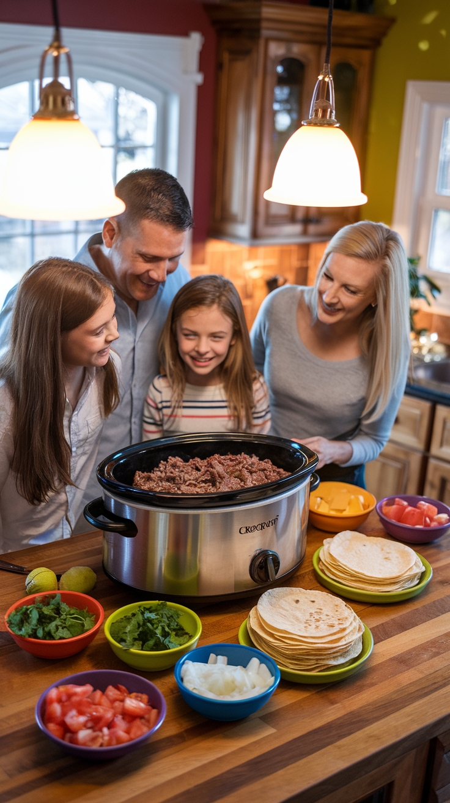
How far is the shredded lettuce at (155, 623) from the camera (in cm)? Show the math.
Endpoints: (109, 632), (180, 615)
Physical span ~ 13.0 cm
Apparent span = sqrt((180 - 109)**2 + (632 - 615)**2) = 73 px
Focal length ~ 750 px
Depth = focal length * physical span / apparent span = 750 * 13.0 / 73 = 133.6 cm
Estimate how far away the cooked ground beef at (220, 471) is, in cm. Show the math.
Endpoints: (133, 480), (289, 472)
Physical span ~ 33.7 cm
Apparent span = sqrt((289 - 133)**2 + (480 - 472)**2) = 156 px
Depth = focal length * physical span / apparent span = 750 * 33.7 / 156 = 162.0 cm
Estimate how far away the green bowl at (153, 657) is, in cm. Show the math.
Endpoints: (104, 633), (201, 633)
Physical span ~ 16.6 cm
Apparent span = 201 - 104 = 97 px
Depth = focal length * physical span / apparent span = 750 * 16.6 / 97 = 128.4 cm
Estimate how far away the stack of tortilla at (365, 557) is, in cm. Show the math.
Endpoints: (320, 550), (420, 575)
Physical span ~ 22.4 cm
Apparent span = sqrt((420 - 320)**2 + (575 - 550)**2) = 103 px
Depth = focal length * physical span / apparent span = 750 * 22.4 / 103 = 163.1 cm
